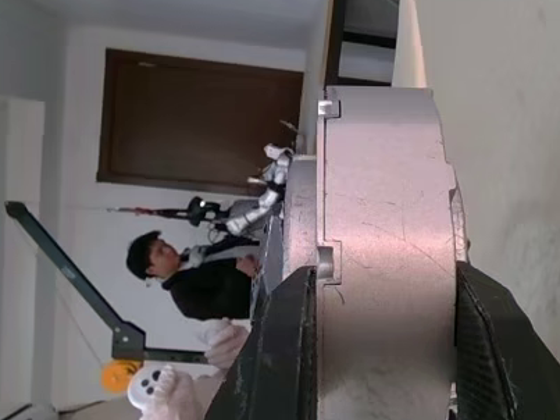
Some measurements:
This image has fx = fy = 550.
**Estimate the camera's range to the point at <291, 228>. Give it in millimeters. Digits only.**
106

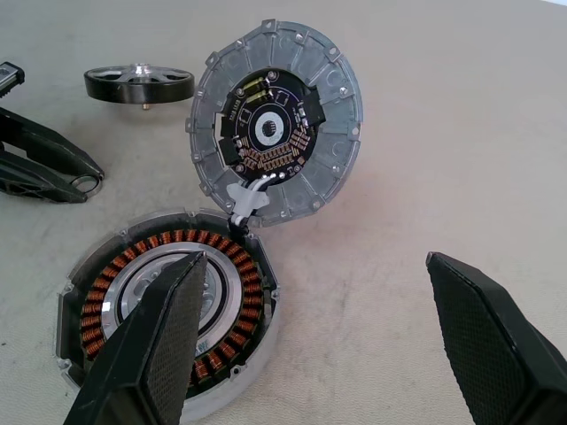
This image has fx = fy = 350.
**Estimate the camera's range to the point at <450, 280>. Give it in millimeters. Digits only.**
91

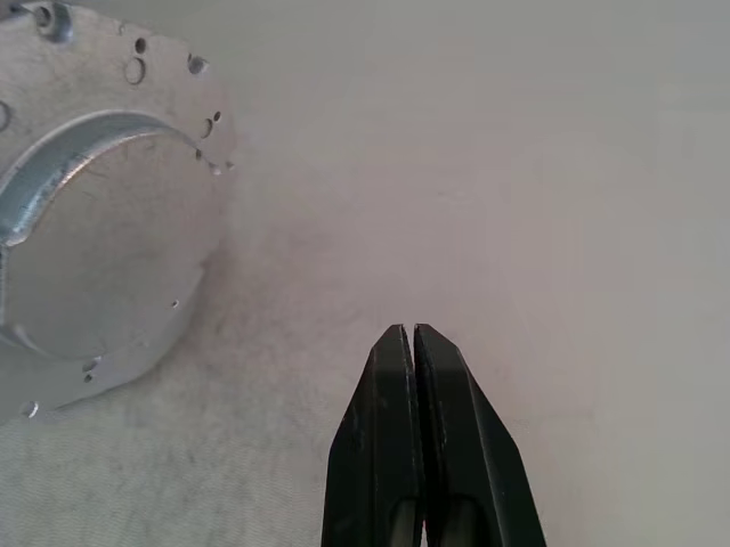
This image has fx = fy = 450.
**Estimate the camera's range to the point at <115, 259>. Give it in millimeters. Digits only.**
108

